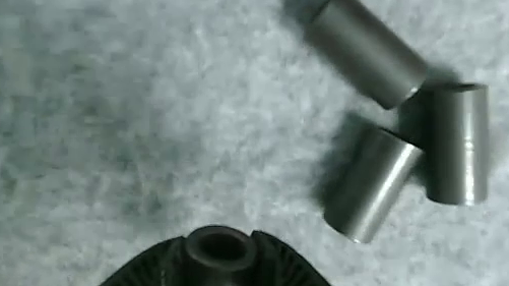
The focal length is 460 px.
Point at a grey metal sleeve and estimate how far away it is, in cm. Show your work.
Location: (376, 60)
Edge pixels: (320, 10), (412, 94)
Span in pixels = √((412 - 320)² + (94 - 10)²) = 125 px
Actual span ≈ 3.5 cm
Distance from the camera = focal length · actual span / span in pixels = 460 · 3.5 / 125 = 12.9 cm
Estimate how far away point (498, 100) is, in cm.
14.2
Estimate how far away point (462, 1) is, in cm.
13.6
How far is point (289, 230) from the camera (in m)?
0.157
